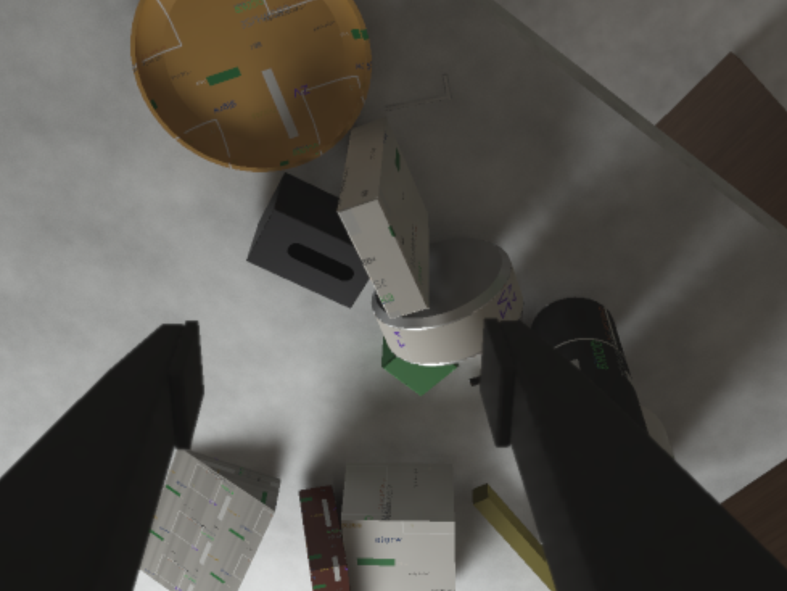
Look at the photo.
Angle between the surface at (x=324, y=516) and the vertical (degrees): 0 deg
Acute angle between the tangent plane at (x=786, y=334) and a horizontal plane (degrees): 0 deg
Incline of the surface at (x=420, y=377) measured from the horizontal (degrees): 0 deg
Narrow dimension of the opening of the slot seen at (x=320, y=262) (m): 0.011 metres
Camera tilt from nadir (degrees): 35 deg
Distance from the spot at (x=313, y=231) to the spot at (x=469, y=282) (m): 0.093 metres
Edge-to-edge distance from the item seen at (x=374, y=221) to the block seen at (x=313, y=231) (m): 0.005 metres
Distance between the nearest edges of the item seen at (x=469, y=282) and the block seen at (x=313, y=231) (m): 0.008 metres
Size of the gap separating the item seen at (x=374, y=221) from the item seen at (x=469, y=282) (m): 0.018 metres
